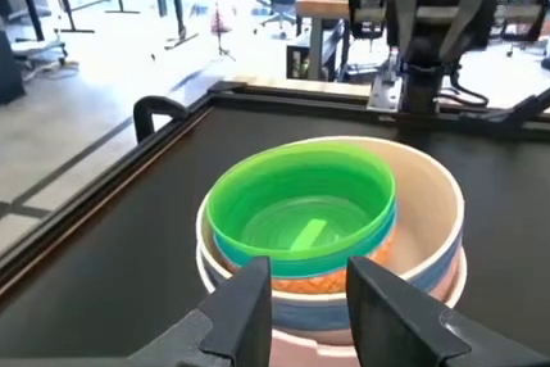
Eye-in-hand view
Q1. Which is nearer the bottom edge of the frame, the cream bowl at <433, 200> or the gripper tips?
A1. The gripper tips.

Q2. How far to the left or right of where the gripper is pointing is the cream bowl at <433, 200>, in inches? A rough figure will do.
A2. 4 in to the right.

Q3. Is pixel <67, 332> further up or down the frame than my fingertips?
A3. Down.

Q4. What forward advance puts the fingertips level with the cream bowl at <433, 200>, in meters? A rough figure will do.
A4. 0.16 m.

